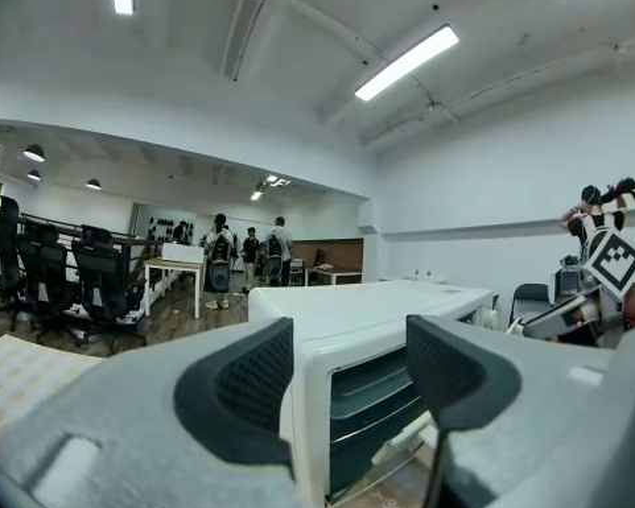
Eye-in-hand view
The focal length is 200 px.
Input: Compute the norm of the vector from the point at (504, 181) to the oven at (368, 312). I need it in cm. Leave out the unit.
Output: 264
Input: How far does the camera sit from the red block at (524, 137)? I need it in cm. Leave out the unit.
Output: no red block in view
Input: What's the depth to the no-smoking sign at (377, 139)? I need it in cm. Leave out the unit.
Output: can't see any no-smoking sign
